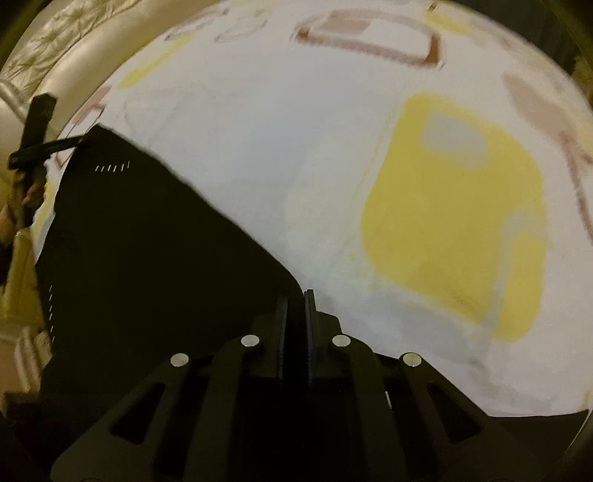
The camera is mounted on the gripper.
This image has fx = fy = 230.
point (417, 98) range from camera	18.4 centimeters
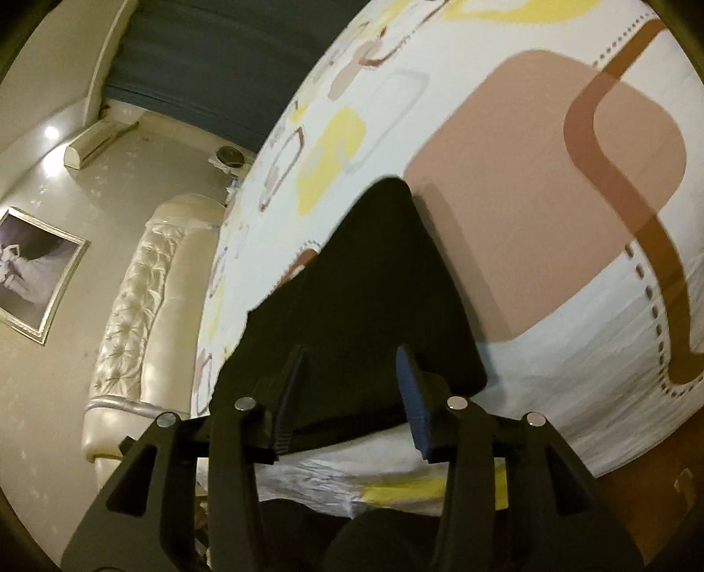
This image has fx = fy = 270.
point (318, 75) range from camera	90.7 centimeters
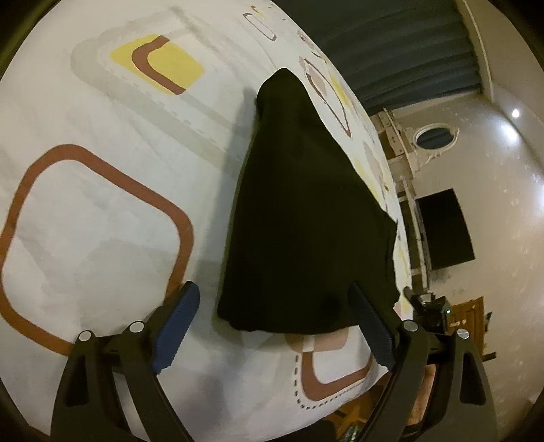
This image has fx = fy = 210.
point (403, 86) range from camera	209.6 centimeters
